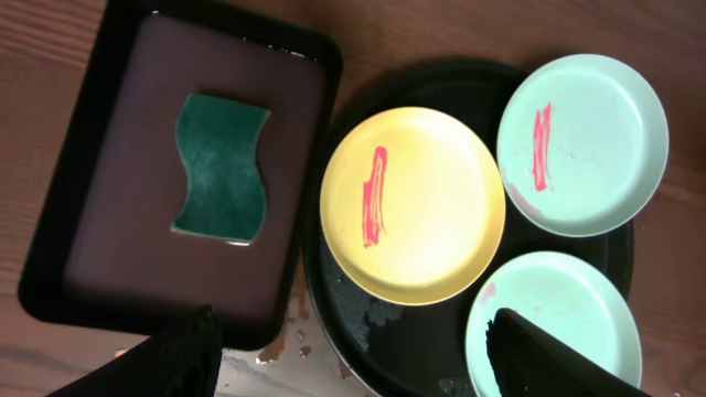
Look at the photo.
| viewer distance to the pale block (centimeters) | Not visible. |
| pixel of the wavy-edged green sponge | <222, 169> |
